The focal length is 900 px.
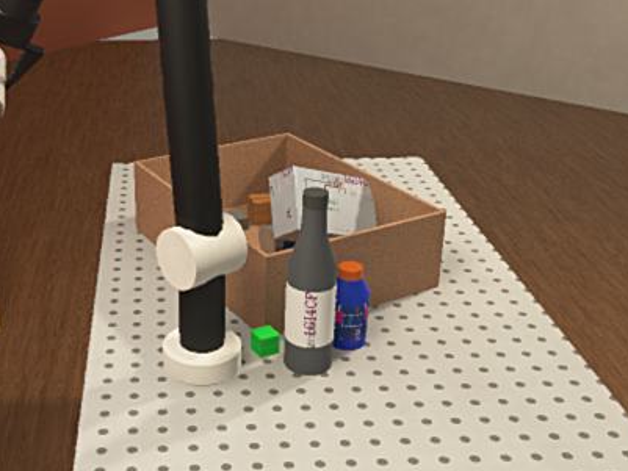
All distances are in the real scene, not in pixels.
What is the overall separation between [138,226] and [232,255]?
1.535 ft

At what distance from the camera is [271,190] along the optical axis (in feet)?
4.446

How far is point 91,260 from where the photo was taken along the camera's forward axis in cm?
275.0

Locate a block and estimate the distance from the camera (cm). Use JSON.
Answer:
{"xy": [265, 341], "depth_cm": 113.9}

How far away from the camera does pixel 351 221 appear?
54.17 inches

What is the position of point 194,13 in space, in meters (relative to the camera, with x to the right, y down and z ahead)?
(-0.126, -0.236, 0.938)

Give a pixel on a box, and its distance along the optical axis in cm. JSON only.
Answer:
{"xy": [342, 210], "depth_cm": 136.9}

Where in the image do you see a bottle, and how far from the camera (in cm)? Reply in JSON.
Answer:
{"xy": [351, 307], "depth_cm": 114.9}

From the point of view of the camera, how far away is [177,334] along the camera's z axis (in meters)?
1.119

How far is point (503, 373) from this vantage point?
115.1 centimetres

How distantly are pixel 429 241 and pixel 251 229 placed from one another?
32.8 cm

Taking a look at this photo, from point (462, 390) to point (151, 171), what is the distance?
0.587m

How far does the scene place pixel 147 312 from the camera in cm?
123.3

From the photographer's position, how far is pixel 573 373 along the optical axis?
1162 millimetres

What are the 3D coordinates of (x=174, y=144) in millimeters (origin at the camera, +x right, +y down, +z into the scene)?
(-155, -101, 988)

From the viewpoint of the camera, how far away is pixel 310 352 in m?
1.104
